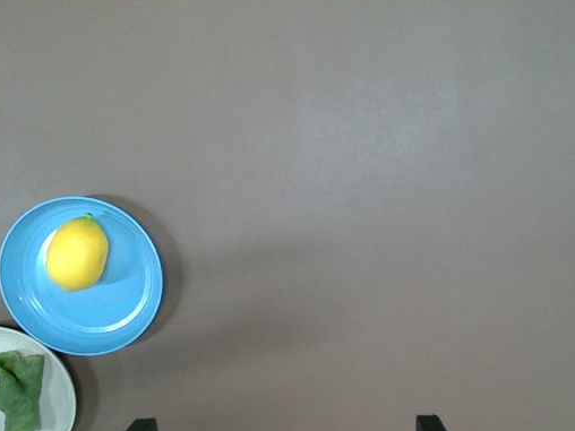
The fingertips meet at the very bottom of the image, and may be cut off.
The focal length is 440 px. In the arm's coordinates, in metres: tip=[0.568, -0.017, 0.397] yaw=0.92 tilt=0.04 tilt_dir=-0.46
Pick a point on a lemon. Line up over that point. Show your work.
Lemon: at (77, 255)
Where the gripper would land: (303, 262)
Error right in the image ≈ -0.252 m
Error up in the image ≈ 0.023 m
Image right, in the arm's axes = (cos(yaw), sin(yaw)) = (cos(0.92), sin(0.92)) = (0.606, 0.796)
Image up, in the arm's axes = (-sin(yaw), cos(yaw)) = (-0.796, 0.606)
Move = error right × image right + error up × image up = -0.252 × (0.606, 0.796) + 0.023 × (-0.796, 0.606) = (-0.171, -0.187) m
New position = tip + move = (0.568, -0.017) + (-0.171, -0.187) = (0.397, -0.204) m
Length of the move = √((-0.171)² + (-0.187)²) = 0.253 m
Lined up to begin with (within 0.02 m)? 0.253 ≥ 0.02, so no
